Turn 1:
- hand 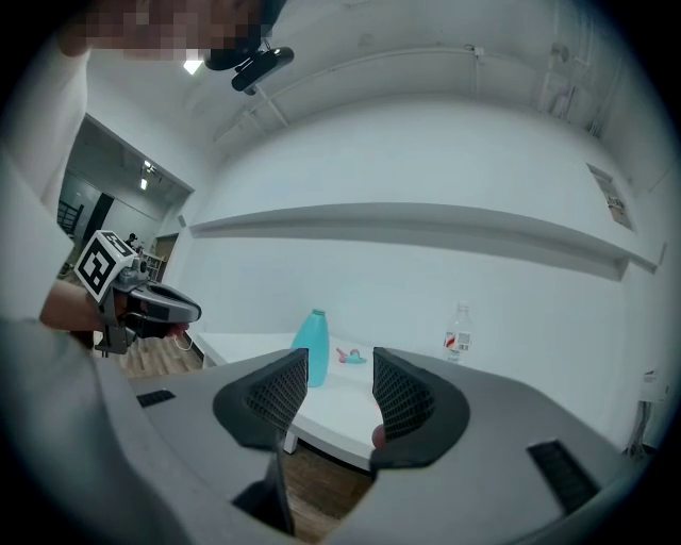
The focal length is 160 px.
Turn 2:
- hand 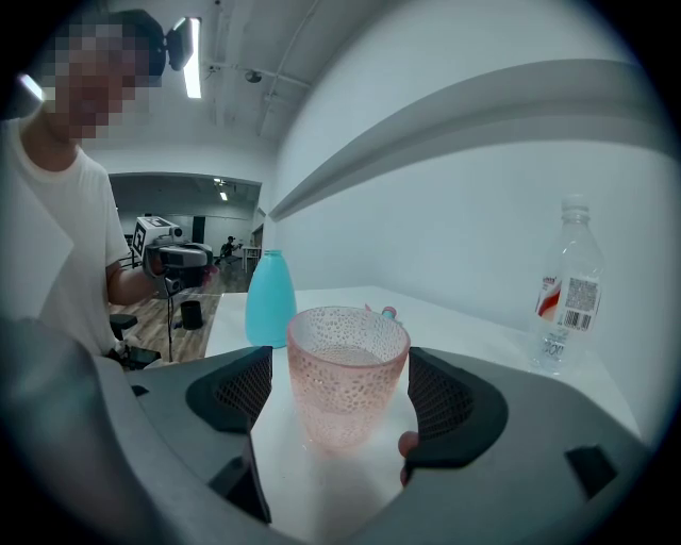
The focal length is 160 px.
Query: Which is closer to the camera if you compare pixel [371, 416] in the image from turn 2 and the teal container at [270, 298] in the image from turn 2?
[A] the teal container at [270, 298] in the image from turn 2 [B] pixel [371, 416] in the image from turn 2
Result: B
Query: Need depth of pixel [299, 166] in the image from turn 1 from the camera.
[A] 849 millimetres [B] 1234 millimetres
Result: B
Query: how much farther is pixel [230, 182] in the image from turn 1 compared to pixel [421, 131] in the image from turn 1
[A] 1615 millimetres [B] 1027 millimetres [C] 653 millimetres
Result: B
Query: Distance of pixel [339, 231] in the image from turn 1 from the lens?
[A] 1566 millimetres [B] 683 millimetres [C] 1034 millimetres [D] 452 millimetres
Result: C
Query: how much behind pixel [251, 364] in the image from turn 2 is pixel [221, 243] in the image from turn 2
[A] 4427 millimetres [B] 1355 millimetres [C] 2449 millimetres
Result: A
